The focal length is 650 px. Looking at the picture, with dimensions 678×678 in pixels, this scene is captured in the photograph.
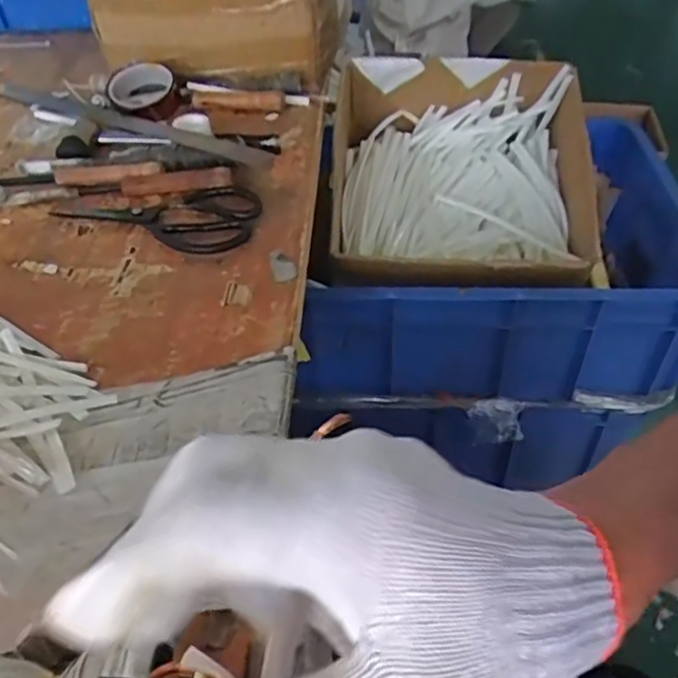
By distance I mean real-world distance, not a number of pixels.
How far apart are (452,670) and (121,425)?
1.250ft

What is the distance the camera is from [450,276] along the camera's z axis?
30.74 inches

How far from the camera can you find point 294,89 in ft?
3.15

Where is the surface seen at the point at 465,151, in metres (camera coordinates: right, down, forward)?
(0.205, -0.304, 1.048)

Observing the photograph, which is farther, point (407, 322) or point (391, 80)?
point (391, 80)

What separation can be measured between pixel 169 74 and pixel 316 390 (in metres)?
0.51

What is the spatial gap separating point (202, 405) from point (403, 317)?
331mm

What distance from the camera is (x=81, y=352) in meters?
0.56

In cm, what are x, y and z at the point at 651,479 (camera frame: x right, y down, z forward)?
(12.4, 5.6, 25.7)

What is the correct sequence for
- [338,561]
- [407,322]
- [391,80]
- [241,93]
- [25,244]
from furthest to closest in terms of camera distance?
[391,80], [241,93], [407,322], [25,244], [338,561]

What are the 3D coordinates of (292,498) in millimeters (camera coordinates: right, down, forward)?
(-12, 43, 173)

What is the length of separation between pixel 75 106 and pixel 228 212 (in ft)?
1.43

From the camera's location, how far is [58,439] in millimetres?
479

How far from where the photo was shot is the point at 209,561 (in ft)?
0.56

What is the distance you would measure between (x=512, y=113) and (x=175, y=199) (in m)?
0.60

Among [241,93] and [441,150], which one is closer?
[241,93]

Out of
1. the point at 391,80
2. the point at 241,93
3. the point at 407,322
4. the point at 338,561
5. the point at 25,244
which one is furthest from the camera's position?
the point at 391,80

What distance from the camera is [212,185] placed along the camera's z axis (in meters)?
0.75

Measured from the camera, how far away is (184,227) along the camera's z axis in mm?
707

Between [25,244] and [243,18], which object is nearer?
[25,244]

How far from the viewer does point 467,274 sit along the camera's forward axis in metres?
0.77

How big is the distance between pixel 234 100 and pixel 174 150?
194 mm

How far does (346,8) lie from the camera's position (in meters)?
1.18
